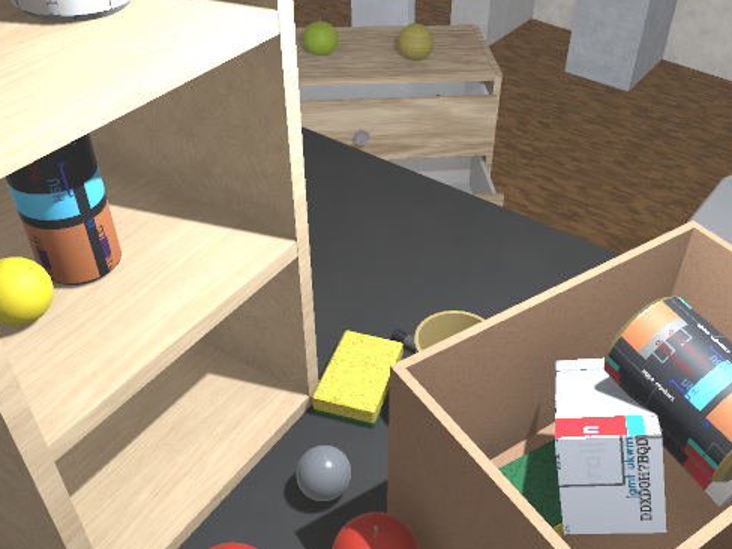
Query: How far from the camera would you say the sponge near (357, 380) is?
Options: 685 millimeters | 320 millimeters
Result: 685 millimeters
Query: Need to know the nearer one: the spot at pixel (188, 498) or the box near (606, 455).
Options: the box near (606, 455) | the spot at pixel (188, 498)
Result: the box near (606, 455)
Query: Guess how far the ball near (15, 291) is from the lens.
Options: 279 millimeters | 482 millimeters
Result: 482 millimeters
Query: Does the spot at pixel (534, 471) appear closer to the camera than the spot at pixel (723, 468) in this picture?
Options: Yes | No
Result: No
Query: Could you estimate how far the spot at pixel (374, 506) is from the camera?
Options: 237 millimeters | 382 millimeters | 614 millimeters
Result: 614 millimeters
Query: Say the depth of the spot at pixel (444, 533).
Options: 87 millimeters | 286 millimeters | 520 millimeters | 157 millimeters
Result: 520 millimeters
